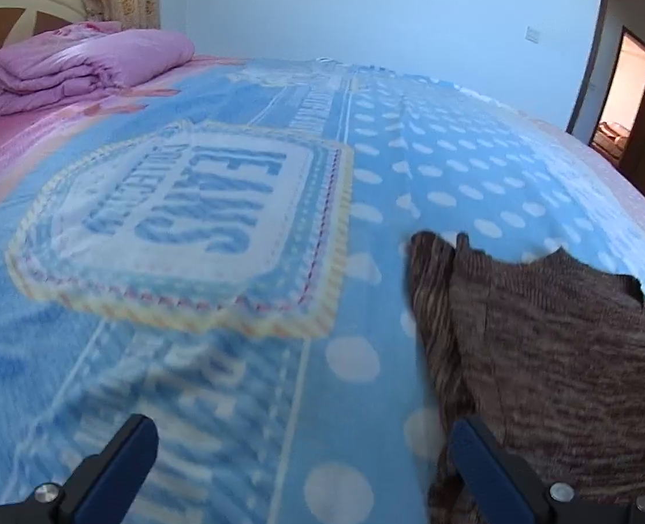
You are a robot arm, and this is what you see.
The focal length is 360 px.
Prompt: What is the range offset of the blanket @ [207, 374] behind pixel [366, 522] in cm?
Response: About 4.4 cm.

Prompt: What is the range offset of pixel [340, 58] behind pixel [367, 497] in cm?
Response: About 167.8 cm.

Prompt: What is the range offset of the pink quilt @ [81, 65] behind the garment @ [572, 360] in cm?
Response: About 35.6 cm.

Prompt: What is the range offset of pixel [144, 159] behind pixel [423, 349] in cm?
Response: About 14.5 cm.

